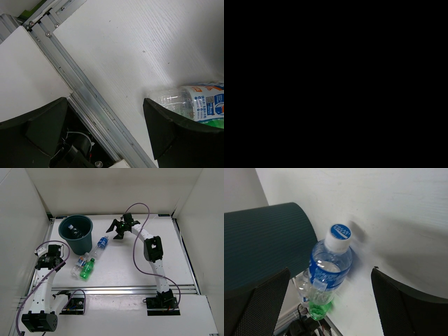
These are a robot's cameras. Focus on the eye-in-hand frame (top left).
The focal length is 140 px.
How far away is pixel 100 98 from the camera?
12.86 inches

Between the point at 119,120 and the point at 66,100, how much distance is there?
20.4cm

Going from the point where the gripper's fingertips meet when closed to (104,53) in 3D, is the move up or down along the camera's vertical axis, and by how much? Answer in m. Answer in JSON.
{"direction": "up", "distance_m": 0.085}

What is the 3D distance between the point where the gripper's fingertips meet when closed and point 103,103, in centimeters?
18.1

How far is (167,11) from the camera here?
0.266 m

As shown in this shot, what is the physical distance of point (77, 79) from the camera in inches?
12.85

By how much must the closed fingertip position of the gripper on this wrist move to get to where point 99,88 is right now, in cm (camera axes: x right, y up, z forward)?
(-1.8, 1.1, 16.4)

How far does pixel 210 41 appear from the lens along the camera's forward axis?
268 mm

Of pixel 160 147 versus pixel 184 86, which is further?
pixel 184 86

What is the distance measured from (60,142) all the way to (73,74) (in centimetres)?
15.0

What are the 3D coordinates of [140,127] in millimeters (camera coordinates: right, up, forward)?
(72, -99, 322)

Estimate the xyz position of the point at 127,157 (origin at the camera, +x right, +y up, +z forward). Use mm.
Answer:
(46, -185, 349)

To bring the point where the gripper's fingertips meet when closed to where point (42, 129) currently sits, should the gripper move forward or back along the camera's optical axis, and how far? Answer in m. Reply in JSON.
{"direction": "back", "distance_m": 0.052}

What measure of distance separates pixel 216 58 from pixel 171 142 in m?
0.277

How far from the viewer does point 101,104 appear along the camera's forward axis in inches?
13.00

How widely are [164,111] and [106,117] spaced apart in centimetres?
24.7

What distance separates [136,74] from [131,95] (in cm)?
4.9

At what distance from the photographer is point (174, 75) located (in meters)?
0.289

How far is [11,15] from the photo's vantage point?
31.8 cm

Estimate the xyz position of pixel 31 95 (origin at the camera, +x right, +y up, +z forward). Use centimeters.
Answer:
(-18.8, -2.4, 32.8)

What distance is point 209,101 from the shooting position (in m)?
0.232

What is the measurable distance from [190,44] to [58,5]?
0.956 ft

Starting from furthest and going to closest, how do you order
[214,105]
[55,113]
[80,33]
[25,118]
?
1. [80,33]
2. [214,105]
3. [55,113]
4. [25,118]

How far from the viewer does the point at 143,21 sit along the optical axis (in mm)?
275

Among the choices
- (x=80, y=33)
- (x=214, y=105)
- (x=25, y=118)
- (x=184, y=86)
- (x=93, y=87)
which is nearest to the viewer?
(x=25, y=118)

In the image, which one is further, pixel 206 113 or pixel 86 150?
pixel 86 150
